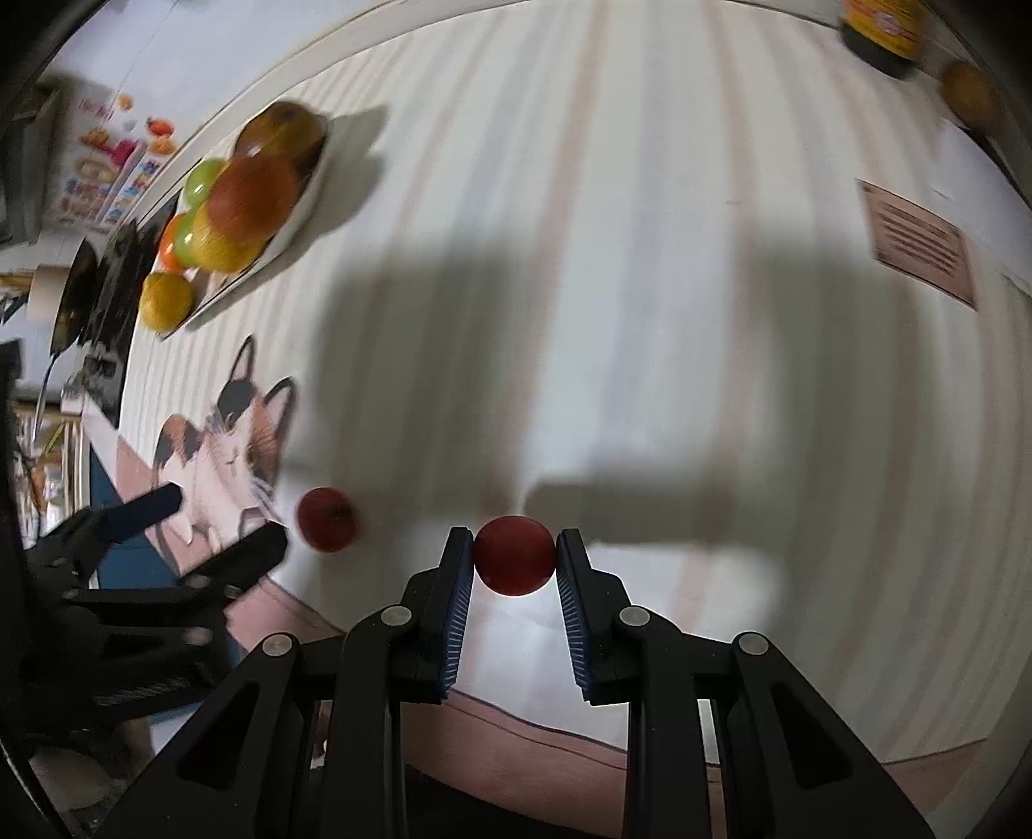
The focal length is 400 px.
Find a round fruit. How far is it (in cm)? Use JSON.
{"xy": [514, 548], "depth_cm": 11.2}
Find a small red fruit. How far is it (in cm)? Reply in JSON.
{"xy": [327, 519], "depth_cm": 16.3}
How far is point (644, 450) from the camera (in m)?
0.139
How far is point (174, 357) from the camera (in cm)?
28.9
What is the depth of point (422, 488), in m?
0.170
